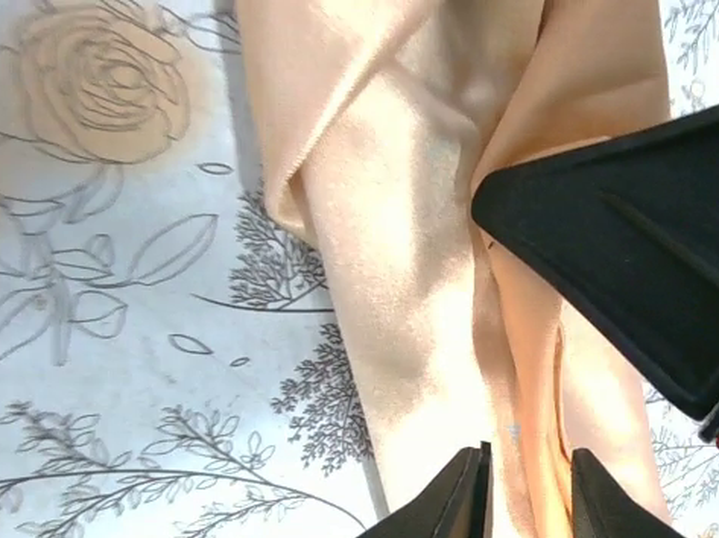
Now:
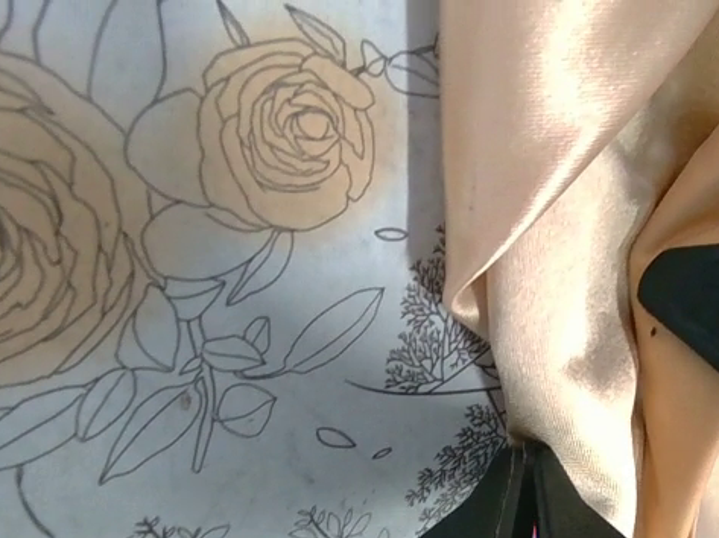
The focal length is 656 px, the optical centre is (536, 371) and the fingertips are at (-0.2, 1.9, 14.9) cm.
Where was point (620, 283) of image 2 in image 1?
[459, 210]
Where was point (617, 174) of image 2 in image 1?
[425, 103]
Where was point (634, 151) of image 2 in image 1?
[447, 86]
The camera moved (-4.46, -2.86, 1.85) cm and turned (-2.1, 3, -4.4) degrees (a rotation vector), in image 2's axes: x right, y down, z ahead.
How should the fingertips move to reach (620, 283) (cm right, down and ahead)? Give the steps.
In image 1: (459, 210)
Lens distortion: small
Without the rotation = (459, 210) rotated by (2.1, -3, 4.4) degrees = (437, 176)
Shift in x = 437 - 620 = -183 px
Pixels from centre = 437 - 536 = -99 px
Depth = (focal length × move right - pixels from centre × move ahead) / shift = (656 × (-4.46) - (-99) × 1.85) / (-183) = (-2925.76 - (-183.15)) / (-183) = -2742.61 / (-183) = 15.0 cm
Right of the camera = (x - centre x) × depth / focal length = (620 - 536) × 15.0 / 656 = 1.9 cm
Down from the camera = (y - centre y) × depth / focal length = (283 - 371) × 15.0 / 656 = -2.0 cm
Offset = (right, down, depth) - fingertips = (1.9, -2.0, 15.0) - (-0.2, 1.9, 14.9) = (2.1, -3.9, 0.1) cm
Would closing now pinch that exact spot? no
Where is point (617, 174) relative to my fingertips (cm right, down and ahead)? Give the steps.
In image 1: (425, 103)
Lens distortion: small
Without the rotation = (425, 103) rotated by (2.1, -3, 4.4) degrees = (410, 62)
Shift in x = 410 - 617 = -207 px
Pixels from centre = 410 - 536 = -126 px
Depth = (focal length × move right - pixels from centre × move ahead) / shift = (656 × (-4.46) - (-126) × 1.85) / (-207) = (-2925.76 - (-233.1)) / (-207) = -2692.66 / (-207) = 13.0 cm
Right of the camera = (x - centre x) × depth / focal length = (617 - 536) × 13.0 / 656 = 1.6 cm
Down from the camera = (y - centre y) × depth / focal length = (174 - 371) × 13.0 / 656 = -3.9 cm
Offset = (right, down, depth) - fingertips = (1.6, -3.9, 13.0) - (-0.2, 1.9, 14.9) = (1.8, -5.8, -1.9) cm
Would closing now pinch that exact spot? no
